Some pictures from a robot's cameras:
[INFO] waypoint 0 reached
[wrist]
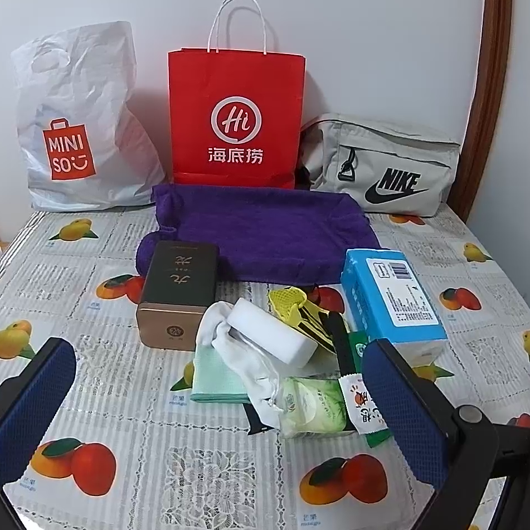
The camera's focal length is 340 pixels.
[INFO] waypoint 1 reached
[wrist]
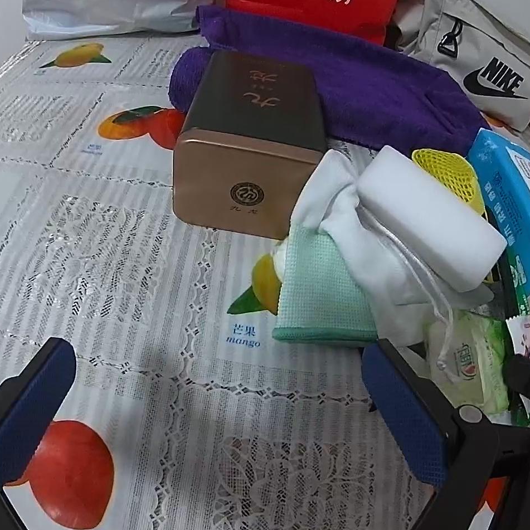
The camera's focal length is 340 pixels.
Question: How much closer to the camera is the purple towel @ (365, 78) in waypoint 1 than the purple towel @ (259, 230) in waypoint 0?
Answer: 0.197 m

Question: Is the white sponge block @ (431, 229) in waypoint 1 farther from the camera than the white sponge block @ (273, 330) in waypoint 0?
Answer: no

